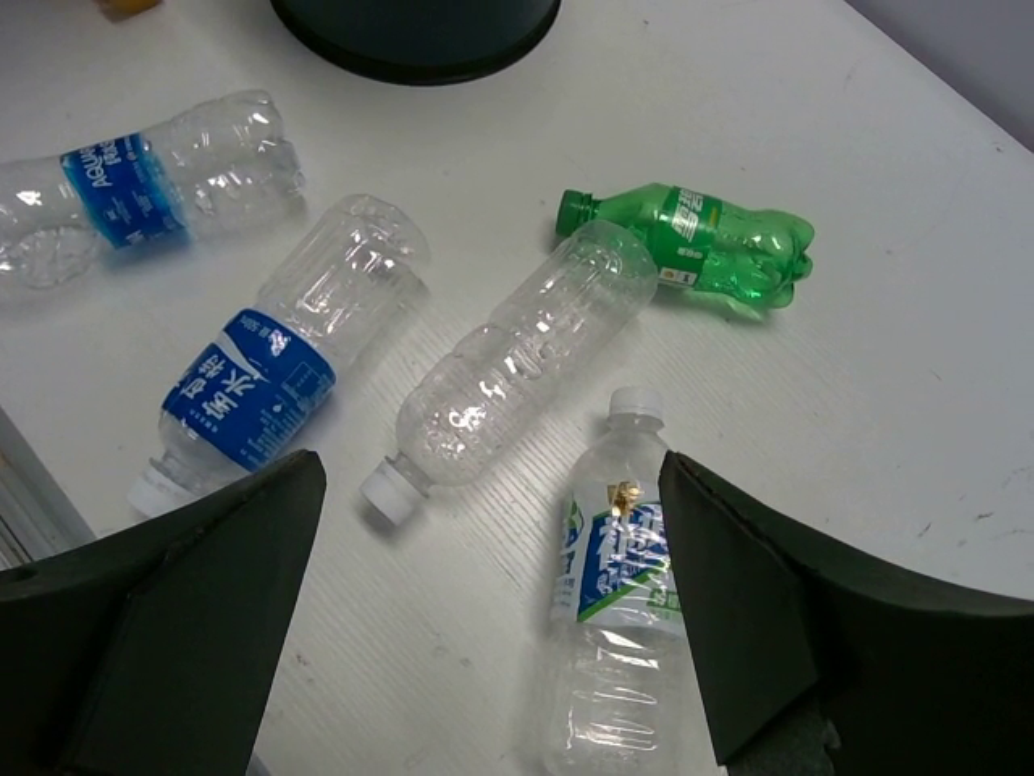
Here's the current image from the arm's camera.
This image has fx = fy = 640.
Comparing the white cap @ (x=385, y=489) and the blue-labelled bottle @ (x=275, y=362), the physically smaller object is the white cap.
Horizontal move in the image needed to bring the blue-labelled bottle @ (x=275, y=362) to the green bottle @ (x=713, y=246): right.
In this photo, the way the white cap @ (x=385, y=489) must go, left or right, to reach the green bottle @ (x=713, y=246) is right.
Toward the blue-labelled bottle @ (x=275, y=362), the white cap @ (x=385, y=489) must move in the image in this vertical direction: up.
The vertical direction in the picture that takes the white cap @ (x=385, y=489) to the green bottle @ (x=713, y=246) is up.
